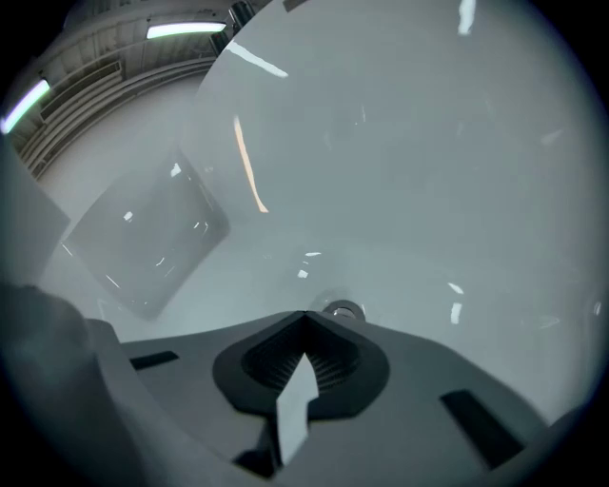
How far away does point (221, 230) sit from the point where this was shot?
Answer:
492 mm
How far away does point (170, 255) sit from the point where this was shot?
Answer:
408 mm
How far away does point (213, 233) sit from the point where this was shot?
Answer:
486 mm
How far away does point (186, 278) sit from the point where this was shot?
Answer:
428 mm
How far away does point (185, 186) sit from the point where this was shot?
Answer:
433 mm
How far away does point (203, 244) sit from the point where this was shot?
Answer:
466 mm
